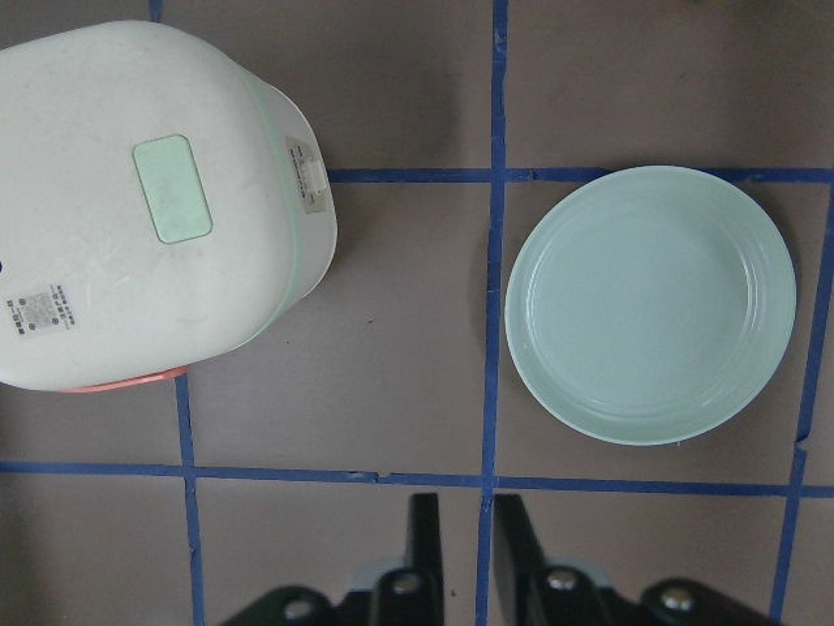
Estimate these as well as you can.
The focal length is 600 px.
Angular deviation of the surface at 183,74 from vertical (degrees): 66°
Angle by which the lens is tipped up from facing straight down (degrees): 13°
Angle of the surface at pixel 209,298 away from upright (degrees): 75°
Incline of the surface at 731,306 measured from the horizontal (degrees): 3°
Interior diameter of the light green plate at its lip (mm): 187 mm
